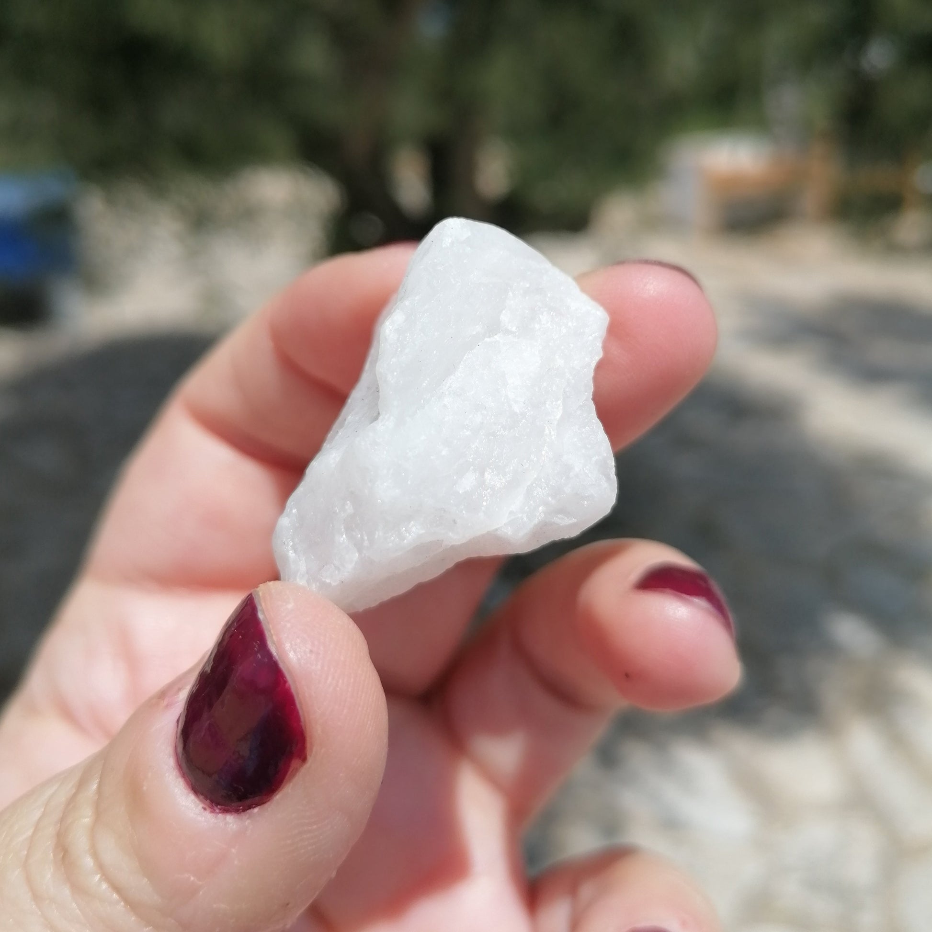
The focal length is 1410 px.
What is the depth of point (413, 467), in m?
0.116
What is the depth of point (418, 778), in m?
0.138
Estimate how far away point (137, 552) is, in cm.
14.9
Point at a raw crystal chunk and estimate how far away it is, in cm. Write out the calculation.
Pixel: (456, 426)
Endpoints: (341, 605), (556, 269)
Span in the image = sqrt((556 - 341)^2 + (605 - 269)^2) = 399 px
Real span: about 3.4 cm
Depth = focal length * real span / span in the image = 1410 * 3.4 / 399 = 12.0 cm
